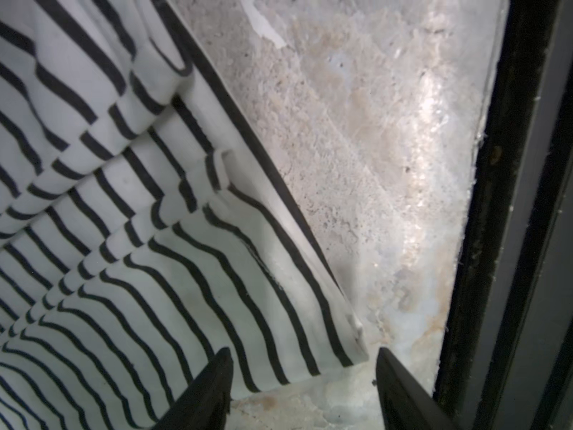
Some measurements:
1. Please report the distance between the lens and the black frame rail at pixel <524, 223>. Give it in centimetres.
about 9.3 cm
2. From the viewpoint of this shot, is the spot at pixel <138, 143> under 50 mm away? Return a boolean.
false
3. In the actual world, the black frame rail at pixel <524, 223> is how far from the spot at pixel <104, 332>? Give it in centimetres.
about 22.9 cm
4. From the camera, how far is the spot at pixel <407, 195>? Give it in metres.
about 0.100 m
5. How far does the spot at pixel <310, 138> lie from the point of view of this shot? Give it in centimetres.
about 10.0 cm
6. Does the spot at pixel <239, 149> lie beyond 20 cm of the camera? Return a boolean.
false
